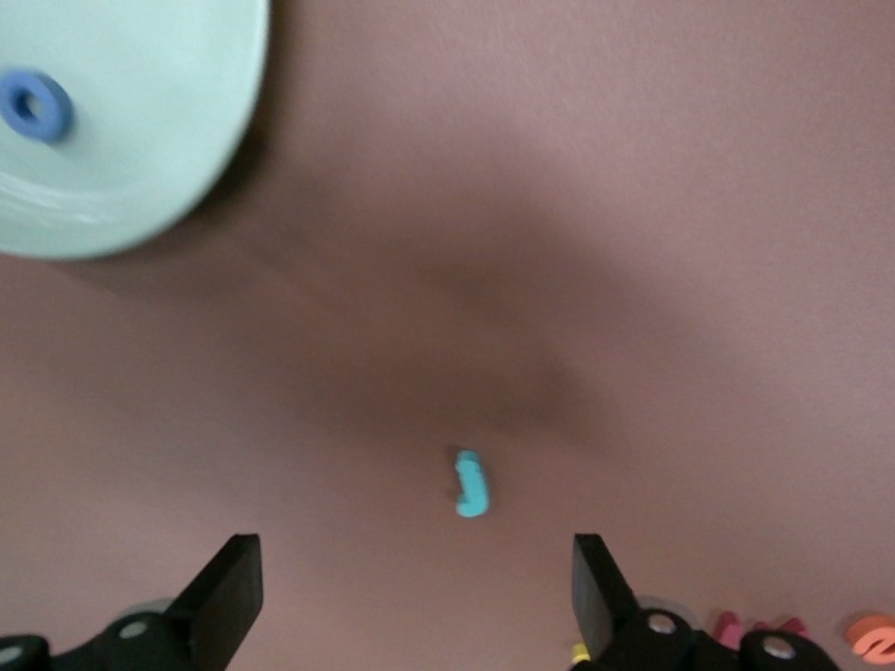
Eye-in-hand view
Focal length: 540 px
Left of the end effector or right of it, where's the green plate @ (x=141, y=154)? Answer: Left
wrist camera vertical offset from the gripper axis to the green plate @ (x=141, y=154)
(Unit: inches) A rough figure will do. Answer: Up 5in
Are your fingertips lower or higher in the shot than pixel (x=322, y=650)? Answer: Higher
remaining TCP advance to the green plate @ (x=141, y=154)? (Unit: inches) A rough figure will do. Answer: ~2in
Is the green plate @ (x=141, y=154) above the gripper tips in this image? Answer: Yes
